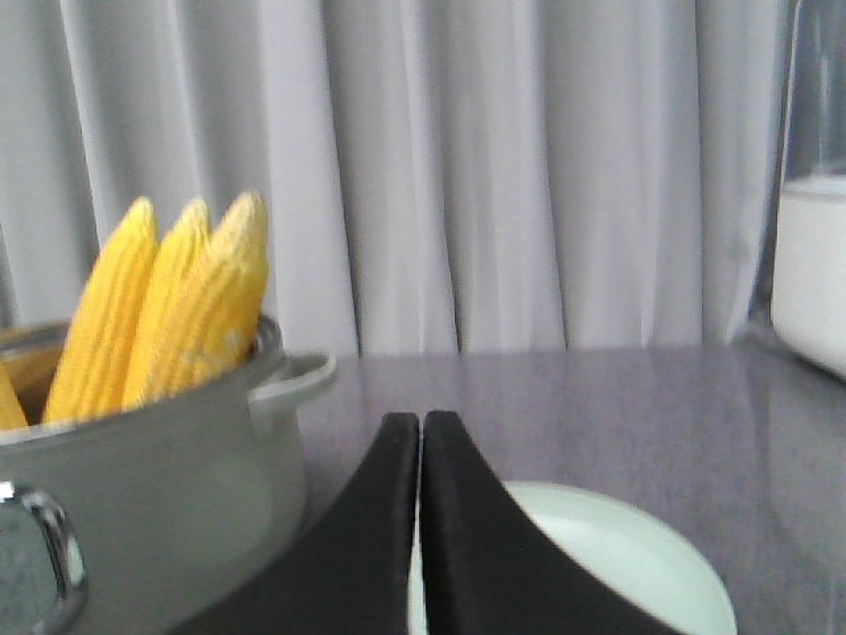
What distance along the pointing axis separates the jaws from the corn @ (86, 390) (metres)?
Estimated 0.269 m.
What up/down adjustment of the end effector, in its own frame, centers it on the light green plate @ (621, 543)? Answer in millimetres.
It's 190 mm down in the gripper's frame.
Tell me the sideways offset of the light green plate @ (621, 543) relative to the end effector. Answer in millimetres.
112 mm to the right, approximately.
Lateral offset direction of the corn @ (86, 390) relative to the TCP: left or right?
Confirmed: left.
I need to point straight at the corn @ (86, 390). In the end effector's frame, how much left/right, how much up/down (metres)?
The gripper should go 0.212 m to the left and 0.136 m down.
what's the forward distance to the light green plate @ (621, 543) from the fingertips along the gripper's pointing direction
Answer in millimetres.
190 mm in the pointing direction.
